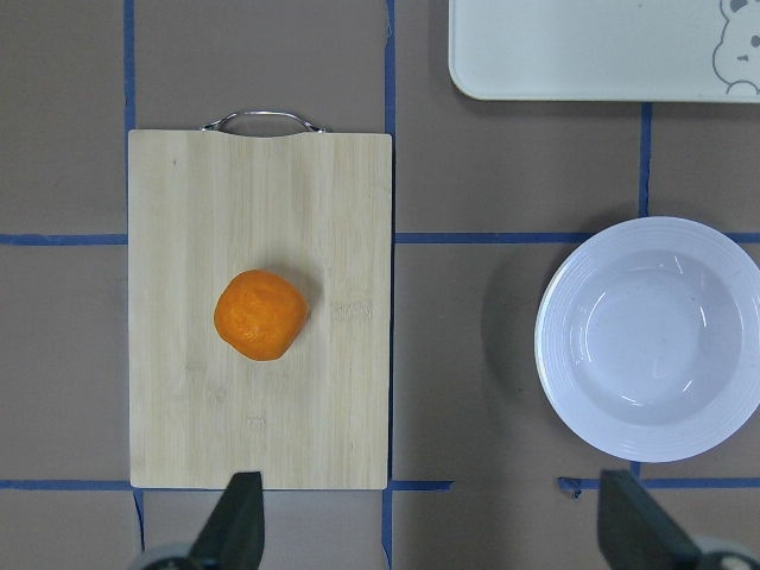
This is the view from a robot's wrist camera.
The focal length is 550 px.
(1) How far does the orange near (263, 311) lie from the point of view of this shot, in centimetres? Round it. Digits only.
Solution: 44
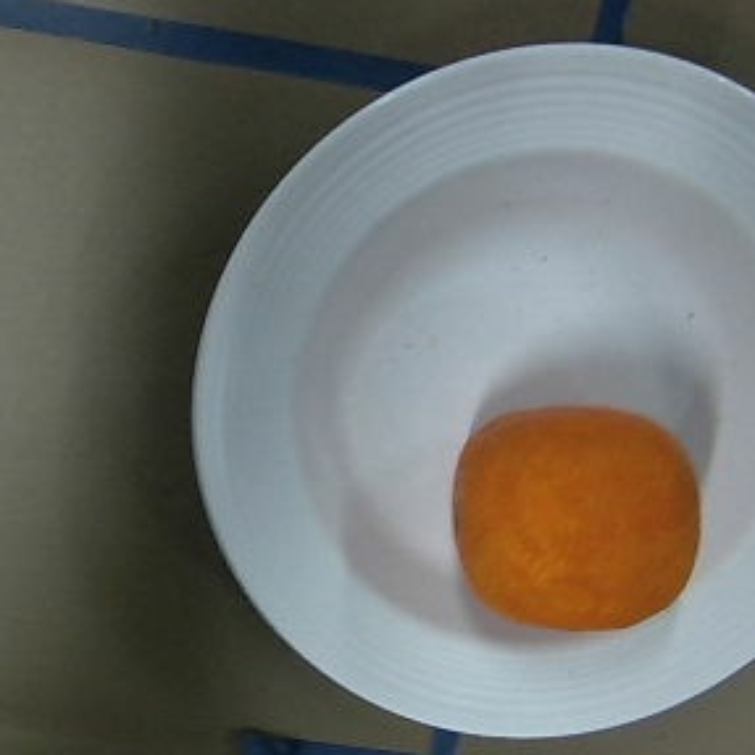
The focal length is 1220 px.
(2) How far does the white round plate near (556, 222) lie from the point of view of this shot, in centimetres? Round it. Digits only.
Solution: 38
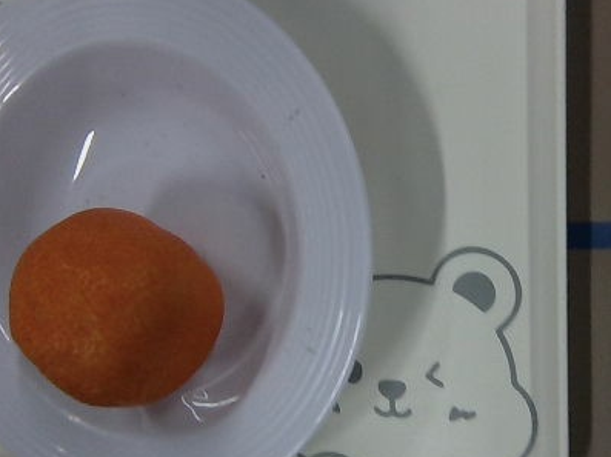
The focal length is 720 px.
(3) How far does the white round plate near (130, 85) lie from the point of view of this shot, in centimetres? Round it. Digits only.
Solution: 29
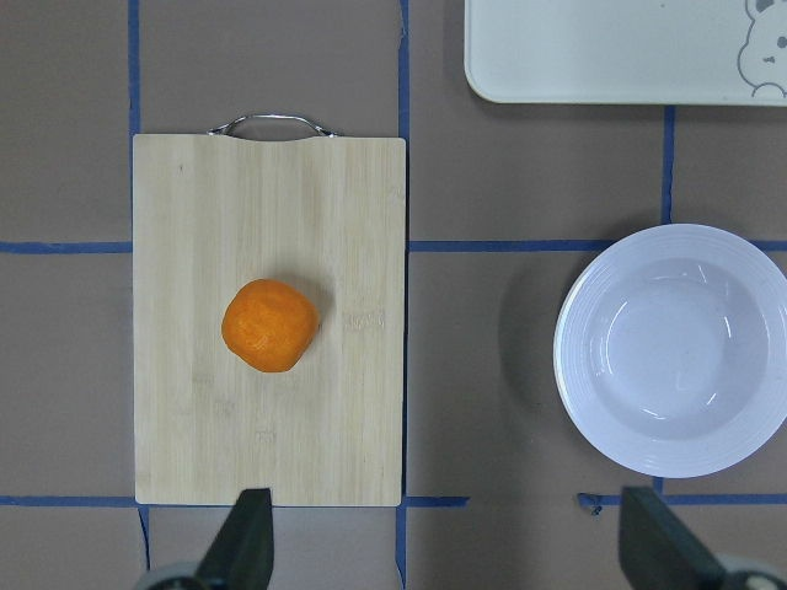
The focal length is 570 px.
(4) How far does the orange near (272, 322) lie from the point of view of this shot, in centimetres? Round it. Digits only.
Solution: 44
